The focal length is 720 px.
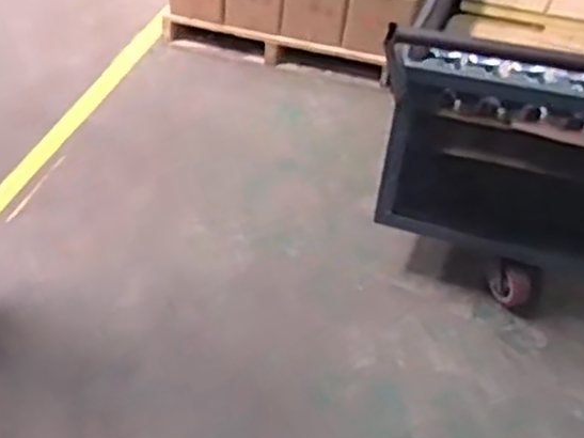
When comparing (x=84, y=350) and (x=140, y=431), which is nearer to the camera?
(x=140, y=431)

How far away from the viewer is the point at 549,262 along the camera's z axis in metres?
1.975

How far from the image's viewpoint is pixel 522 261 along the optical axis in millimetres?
1977

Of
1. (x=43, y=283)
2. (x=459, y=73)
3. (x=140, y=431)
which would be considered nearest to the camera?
(x=140, y=431)

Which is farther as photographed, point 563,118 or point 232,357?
point 232,357

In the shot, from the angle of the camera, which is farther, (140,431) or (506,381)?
(506,381)

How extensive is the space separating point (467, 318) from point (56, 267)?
116.0 centimetres

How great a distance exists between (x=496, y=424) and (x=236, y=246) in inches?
33.06

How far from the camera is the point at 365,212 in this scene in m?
2.134

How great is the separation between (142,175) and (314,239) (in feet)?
1.976

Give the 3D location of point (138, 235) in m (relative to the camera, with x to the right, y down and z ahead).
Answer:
(-0.467, 0.051, 2.136)

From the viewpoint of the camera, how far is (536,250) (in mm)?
1954

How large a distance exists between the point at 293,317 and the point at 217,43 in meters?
1.315

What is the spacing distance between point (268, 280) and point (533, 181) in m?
0.711

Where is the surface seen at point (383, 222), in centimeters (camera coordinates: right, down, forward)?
(23.5, 1.8, 201.7)

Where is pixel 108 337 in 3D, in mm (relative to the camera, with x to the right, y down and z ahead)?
(-510, 328, 1923)

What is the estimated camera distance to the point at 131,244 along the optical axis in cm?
211.6

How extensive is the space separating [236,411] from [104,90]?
4.479 ft

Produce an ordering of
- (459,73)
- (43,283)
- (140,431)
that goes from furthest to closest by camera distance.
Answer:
(43,283) > (459,73) > (140,431)

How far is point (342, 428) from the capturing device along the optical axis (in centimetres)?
168.7

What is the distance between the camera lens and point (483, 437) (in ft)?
5.732

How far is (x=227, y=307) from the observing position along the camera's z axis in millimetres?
2023

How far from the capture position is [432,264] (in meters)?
2.073
